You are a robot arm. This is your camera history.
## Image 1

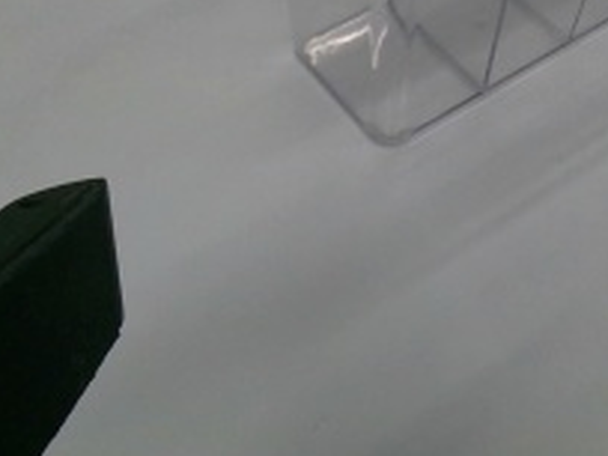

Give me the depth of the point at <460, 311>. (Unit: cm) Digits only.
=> 18.2
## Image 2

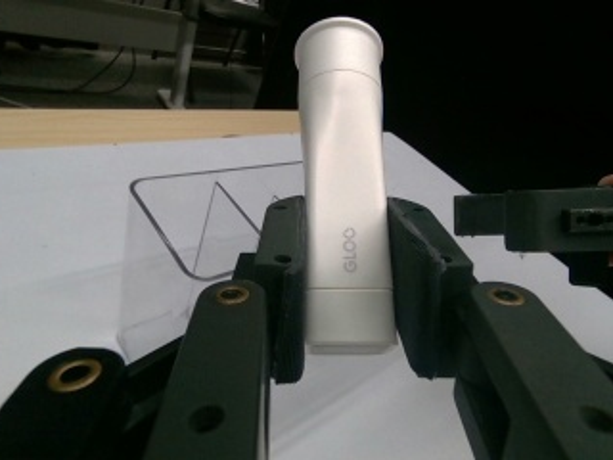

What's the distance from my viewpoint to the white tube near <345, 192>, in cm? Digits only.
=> 9.0
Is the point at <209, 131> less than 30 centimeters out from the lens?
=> no
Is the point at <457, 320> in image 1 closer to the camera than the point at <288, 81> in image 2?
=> yes
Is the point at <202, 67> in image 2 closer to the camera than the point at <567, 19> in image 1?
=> no
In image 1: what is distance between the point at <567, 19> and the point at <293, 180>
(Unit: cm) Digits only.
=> 11.0
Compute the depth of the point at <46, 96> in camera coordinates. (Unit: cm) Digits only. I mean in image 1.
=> 23.6
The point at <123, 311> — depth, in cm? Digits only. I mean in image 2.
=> 21.3
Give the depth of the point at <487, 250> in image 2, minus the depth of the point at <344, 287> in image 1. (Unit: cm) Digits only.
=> 25.7
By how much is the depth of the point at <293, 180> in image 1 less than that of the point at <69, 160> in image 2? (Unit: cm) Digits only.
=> 11.9
